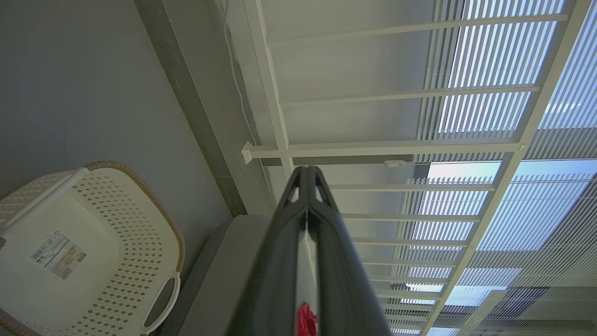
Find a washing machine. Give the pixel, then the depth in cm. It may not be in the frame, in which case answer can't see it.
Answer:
can't see it
Which of the basket at (116, 224) or the spot at (422, 283) is the shorter distance from the camera? It may not be in the frame, in which case answer can't see it.
Answer:
basket at (116, 224)
